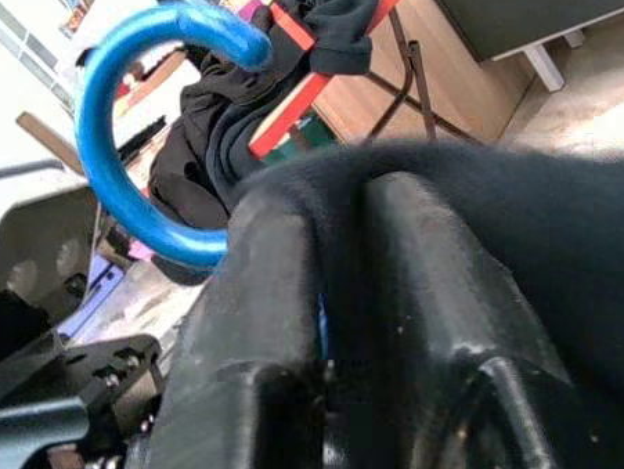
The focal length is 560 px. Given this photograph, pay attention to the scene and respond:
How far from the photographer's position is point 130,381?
14.8 cm

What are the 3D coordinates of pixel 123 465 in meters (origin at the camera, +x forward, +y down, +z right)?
(0.132, 0.053, -0.043)

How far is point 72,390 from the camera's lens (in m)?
0.133

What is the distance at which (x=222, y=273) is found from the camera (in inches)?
2.69

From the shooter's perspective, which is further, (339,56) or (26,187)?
(339,56)

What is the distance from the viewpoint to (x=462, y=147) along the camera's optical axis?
97 mm

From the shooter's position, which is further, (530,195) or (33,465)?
(33,465)

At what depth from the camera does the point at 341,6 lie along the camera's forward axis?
67.3 centimetres

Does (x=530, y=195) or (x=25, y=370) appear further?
(x=25, y=370)

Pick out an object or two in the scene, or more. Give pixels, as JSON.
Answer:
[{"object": "hook", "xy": [100, 122]}]

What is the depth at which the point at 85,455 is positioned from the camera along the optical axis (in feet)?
0.429

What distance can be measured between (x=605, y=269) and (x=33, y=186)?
119 mm

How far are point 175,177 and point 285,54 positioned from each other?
0.690 ft

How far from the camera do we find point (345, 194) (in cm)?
8.9

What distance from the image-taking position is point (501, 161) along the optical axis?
0.309ft

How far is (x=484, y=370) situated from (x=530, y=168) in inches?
1.88

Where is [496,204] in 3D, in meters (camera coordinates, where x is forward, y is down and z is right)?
(0.089, -0.005, 0.030)

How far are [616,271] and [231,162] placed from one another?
23.23 inches
